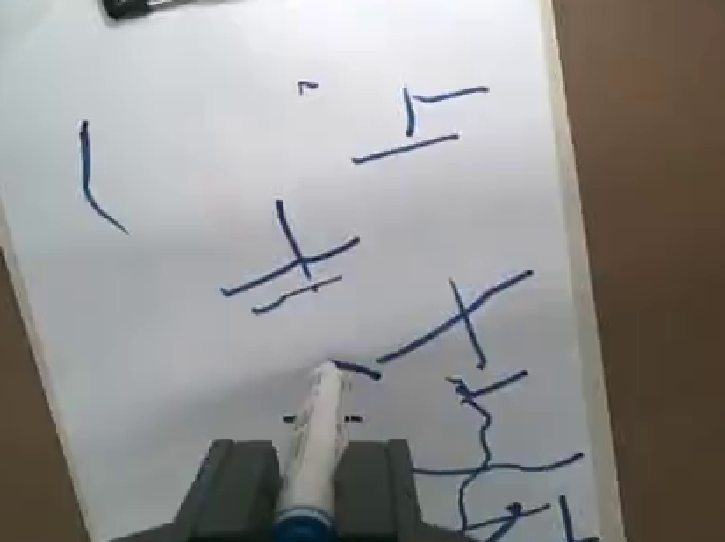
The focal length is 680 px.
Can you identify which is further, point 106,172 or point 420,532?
point 106,172

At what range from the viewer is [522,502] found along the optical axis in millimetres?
285

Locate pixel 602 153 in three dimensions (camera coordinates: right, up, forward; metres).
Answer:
(0.092, 0.045, 0.258)

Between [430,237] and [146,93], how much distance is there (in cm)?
11.9

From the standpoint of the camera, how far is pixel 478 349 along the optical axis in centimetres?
27.2

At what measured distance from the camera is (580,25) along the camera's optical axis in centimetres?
24.9

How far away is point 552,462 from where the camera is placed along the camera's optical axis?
0.925 feet

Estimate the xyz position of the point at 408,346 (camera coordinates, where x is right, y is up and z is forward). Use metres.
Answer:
(0.018, -0.030, 0.271)

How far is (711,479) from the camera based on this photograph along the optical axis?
28.6cm

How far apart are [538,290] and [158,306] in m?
0.149

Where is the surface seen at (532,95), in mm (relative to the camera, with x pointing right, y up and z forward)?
(63, 65, 253)

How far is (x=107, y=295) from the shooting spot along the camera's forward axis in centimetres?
26.5

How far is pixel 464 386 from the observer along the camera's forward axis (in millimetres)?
275

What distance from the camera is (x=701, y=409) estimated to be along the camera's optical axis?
0.918ft

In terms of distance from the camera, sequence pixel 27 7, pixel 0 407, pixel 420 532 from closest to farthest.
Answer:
pixel 420 532
pixel 27 7
pixel 0 407

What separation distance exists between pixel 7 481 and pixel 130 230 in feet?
0.400

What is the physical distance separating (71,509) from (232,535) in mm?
211

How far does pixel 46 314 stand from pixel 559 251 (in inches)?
8.00

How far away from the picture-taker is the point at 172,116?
251 millimetres

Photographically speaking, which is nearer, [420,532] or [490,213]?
[420,532]

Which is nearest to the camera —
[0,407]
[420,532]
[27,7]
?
[420,532]

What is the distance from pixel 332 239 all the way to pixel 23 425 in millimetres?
150
